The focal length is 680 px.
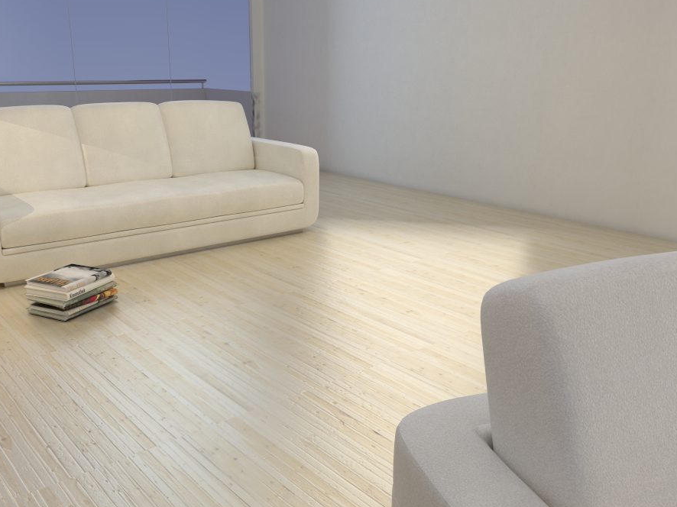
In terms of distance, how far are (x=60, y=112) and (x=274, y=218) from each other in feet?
4.73

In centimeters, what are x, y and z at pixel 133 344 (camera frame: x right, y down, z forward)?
(-84, 38, 277)

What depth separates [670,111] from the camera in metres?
4.39

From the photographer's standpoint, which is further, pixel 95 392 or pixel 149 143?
pixel 149 143

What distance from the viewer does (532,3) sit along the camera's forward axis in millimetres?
5020

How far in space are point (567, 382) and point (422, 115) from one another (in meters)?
5.35

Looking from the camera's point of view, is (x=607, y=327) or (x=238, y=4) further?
(x=238, y=4)

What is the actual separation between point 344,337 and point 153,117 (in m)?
2.34

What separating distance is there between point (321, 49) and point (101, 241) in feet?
13.0

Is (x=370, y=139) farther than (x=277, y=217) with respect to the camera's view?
Yes

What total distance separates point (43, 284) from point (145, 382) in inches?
35.7

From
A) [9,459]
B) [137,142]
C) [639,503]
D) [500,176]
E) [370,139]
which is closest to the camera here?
[639,503]

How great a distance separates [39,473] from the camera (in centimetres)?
191

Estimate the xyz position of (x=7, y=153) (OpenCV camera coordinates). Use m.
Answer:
(-1.88, -0.57, 3.82)

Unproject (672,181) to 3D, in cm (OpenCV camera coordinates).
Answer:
(218, -47, 446)

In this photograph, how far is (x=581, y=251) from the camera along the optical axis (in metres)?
4.24

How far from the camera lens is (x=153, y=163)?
4.38 metres

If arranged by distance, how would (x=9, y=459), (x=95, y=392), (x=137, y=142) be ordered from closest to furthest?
(x=9, y=459) < (x=95, y=392) < (x=137, y=142)

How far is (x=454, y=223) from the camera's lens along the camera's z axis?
4940 millimetres

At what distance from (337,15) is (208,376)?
502cm

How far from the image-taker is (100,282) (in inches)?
125

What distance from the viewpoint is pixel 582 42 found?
4.77 m

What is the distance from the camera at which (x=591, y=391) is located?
877 mm
